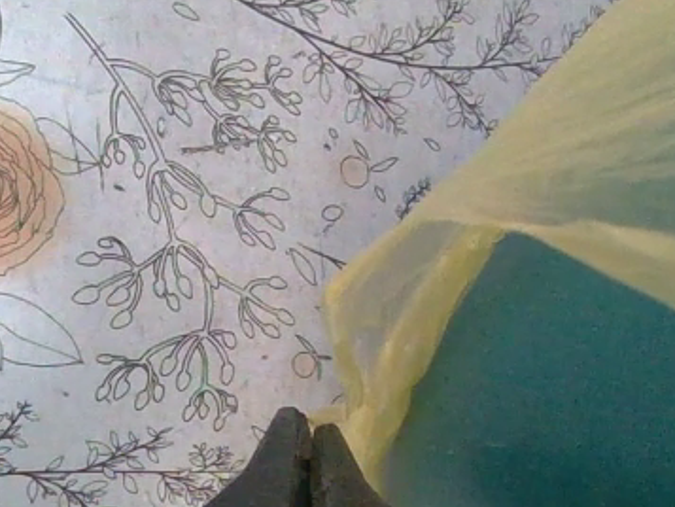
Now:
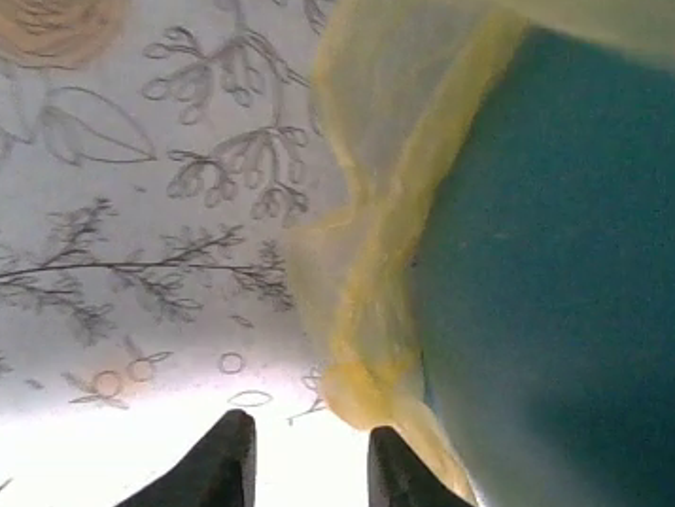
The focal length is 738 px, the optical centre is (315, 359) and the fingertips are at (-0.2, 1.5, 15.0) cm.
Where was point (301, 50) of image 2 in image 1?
[231, 258]
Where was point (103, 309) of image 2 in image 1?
out of view
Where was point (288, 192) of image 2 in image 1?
[218, 393]
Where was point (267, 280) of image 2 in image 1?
[196, 485]
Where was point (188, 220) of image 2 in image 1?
[115, 424]
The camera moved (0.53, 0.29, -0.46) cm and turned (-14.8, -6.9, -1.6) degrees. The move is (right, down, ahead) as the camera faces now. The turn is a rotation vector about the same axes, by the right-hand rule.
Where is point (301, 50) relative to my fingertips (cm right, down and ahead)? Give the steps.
Same point in image 1: (231, 258)
Lens distortion: small
Corrected for the turn = (231, 258) rotated by (14.8, 6.9, 1.6) degrees = (324, 52)
Parallax in x = 324 − 301 = 23 px
Pixels from centre = 324 − 315 = 9 px
Depth = (focal length × move right − pixels from centre × move ahead) ÷ parallax = (738 × 0.53 − 9 × (-0.46)) ÷ 23 = (391.14 − (-4.14)) ÷ 23 = 395.28 ÷ 23 = 17.2 cm
Right of the camera = (x − centre x) × depth ÷ focal length = (301 − 315) × 17.2 ÷ 738 = -0.3 cm
Down from the camera = (y − centre y) × depth ÷ focal length = (50 − 359) × 17.2 ÷ 738 = -7.2 cm
From the fingertips = (right, down, depth) − fingertips = (-0.3, -7.2, 17.2) − (-0.2, 1.5, 15.0) = (-0.1, -8.7, 2.2) cm
Between the fingers? no
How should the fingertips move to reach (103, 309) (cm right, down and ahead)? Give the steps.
Same point in image 1: out of view, so can't triangulate
Depth ≈ 17.8 cm
Right of the camera = (x − centre x) × depth ÷ focal length = (103 − 315) × 17.8 ÷ 738 = -5.1 cm
Down from the camera = (y − centre y) × depth ÷ focal length = (309 − 359) × 17.8 ÷ 738 = -1.2 cm
From the fingertips = (right, down, depth) − fingertips = (-5.1, -1.2, 17.8) − (-0.2, 1.5, 15.0) = (-4.9, -2.7, 2.8) cm
Between the fingers? no
